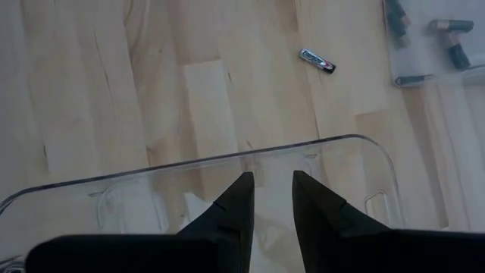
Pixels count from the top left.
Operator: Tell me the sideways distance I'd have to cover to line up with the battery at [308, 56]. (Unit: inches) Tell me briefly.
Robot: Around 2.3 inches right.
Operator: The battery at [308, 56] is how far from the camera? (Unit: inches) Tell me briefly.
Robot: Close to 10.7 inches.
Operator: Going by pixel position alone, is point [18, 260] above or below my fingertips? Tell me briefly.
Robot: Point [18, 260] appears below the fingertips in the picture.
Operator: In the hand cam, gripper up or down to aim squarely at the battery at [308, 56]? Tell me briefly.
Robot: It's up.
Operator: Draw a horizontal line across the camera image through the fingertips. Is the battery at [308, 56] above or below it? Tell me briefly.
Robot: The battery at [308, 56] appears above the fingertips in the camera image.
